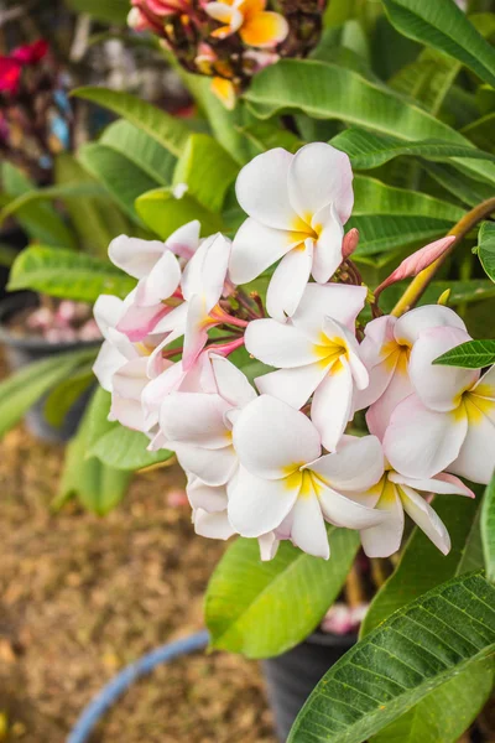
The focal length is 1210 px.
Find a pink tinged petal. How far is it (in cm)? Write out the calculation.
Location: (333, 404)
Endpoints: (326, 448), (342, 358)
Span in the image = sqrt((342 - 326)^2 + (448 - 358)^2) = 91 px
Physical span: about 3.3 cm
Distance from the camera = focal length * physical span / span in the image = 1210 * 3.3 / 91 = 43.9 cm
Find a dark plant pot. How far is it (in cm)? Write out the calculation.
Location: (300, 675)
Endpoints: (275, 727), (332, 634)
Span in the image = sqrt((332 - 275)^2 + (727 - 634)^2) = 109 px
Physical span: about 7.7 cm
Distance from the camera = focal length * physical span / span in the image = 1210 * 7.7 / 109 = 85.5 cm
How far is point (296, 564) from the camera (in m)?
0.680
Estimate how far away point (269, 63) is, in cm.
65.1
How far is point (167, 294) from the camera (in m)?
0.486
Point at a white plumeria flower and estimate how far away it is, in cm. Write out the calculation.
Location: (292, 221)
Endpoints: (269, 312), (314, 143)
Span in the image = sqrt((314 - 269)^2 + (312 - 143)^2) = 175 px
Physical span: about 6.7 cm
Distance from the camera = focal length * physical span / span in the image = 1210 * 6.7 / 175 = 46.3 cm
